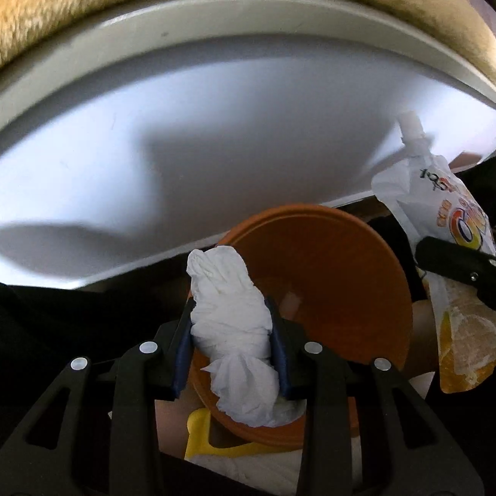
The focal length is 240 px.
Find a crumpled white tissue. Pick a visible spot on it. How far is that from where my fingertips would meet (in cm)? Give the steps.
Where the fingertips would meet: pixel (231, 309), depth ≈ 13.1 cm
Crumpled white tissue: pixel (230, 324), depth ≈ 8.9 cm
Forward = object depth - fingertip depth = 8.9 - 13.1 = -4.2 cm
Right of the fingertips ≈ 0.0 cm
Down from the fingertips ≈ -0.5 cm
Straight-line distance = √(forward² + right² + down²) = √((-4.2)² + 0.0² + (-0.5)²) = 4.2 cm
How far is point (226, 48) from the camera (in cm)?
8.9
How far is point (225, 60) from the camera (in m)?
0.099
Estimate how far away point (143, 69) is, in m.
0.088
